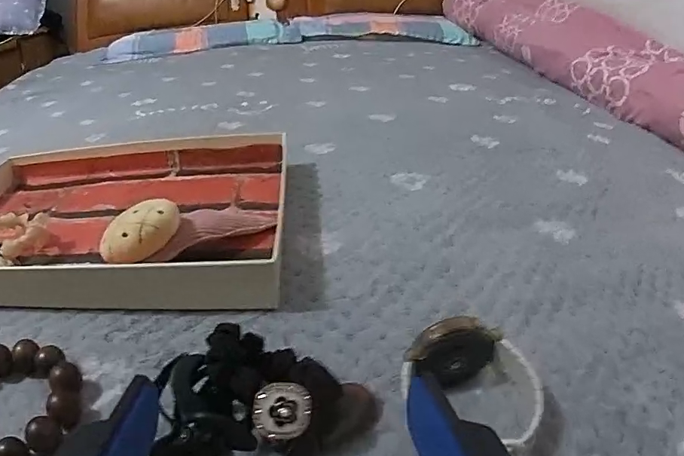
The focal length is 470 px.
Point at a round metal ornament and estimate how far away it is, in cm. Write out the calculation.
Pixel: (272, 403)
Opposite edges: (251, 412), (311, 412)
Span in the image = 311 − 251 = 60 px
Physical span ≈ 2.4 cm
Depth = focal length × physical span ÷ span in the image = 470 × 2.4 ÷ 60 = 18.8 cm
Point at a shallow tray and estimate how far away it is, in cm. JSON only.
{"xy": [83, 286], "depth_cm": 27.5}
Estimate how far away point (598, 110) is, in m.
0.672
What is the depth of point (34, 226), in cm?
33.0
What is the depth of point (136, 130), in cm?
63.7
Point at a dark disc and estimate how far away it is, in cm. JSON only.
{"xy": [457, 350], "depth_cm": 20.3}
